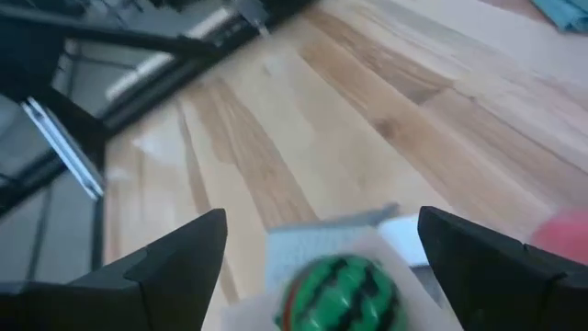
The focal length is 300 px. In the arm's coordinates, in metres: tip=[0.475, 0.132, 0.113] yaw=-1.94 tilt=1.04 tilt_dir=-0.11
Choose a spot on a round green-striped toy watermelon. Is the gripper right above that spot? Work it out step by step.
Round green-striped toy watermelon: at (342, 293)
Going straight down, the gripper lands at: (357, 261)
Error right in the picture ≈ -0.008 m
Error up in the picture ≈ -0.016 m
Picture right, in the arm's axes = (cos(yaw), sin(yaw)) = (cos(-1.94), sin(-1.94)) = (-0.361, -0.933)
Picture up, in the arm's axes = (-sin(yaw), cos(yaw)) = (0.933, -0.361)
Move = error right × picture right + error up × picture up = -0.008 × (-0.361, -0.933) + (-0.016) × (0.933, -0.361) = (-0.012, 0.013) m
New position = tip + move = (0.475, 0.132) + (-0.012, 0.013) = (0.463, 0.145) m
Length of the move = √((-0.012)² + 0.013²) = 0.018 m
Lined up (within 0.02 m)? 0.018 < 0.02, so yes
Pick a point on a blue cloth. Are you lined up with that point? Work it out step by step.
Blue cloth: at (564, 17)
Going straight down, the gripper lands at: (357, 261)
Error right in the picture ≈ 0.185 m
Error up in the picture ≈ 0.198 m
Picture right, in the arm's axes = (cos(yaw), sin(yaw)) = (cos(-1.94), sin(-1.94)) = (-0.361, -0.933)
Picture up, in the arm's axes = (-sin(yaw), cos(yaw)) = (0.933, -0.361)
Move = error right × picture right + error up × picture up = 0.185 × (-0.361, -0.933) + 0.198 × (0.933, -0.361) = (0.118, -0.244) m
New position = tip + move = (0.475, 0.132) + (0.118, -0.244) = (0.593, -0.112) m
Length of the move = √(0.118² + (-0.244)²) = 0.271 m
Lined up (within 0.02 m)? 0.271 ≥ 0.02, so no
